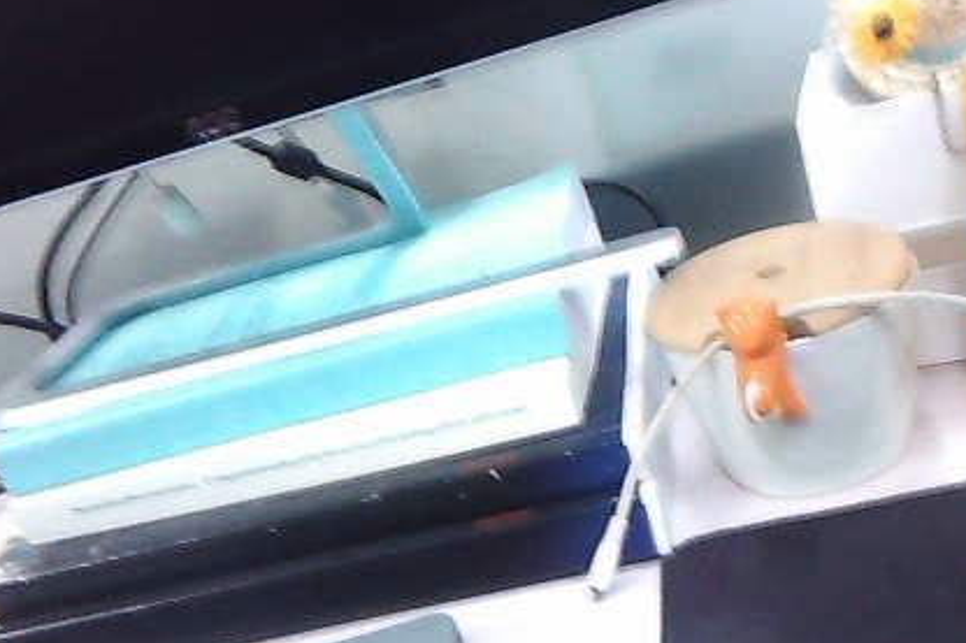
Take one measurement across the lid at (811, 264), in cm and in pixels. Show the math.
True size ≈ 10.2 cm
Edges: (648, 314), (901, 237)
Size in the image = √((901 − 648)² + (314 − 237)²) = 264 px
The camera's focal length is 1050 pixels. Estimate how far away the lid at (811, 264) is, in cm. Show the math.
Depth = focal length × true size ÷ size in the image = 1050 × 10.2 ÷ 264 = 40.6 cm
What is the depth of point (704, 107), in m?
0.607
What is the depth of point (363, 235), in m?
0.545
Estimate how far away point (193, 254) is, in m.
0.626
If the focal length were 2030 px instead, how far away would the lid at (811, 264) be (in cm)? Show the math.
Depth = focal length × true size ÷ size in the image = 2030 × 10.2 ÷ 264 = 78.4 cm
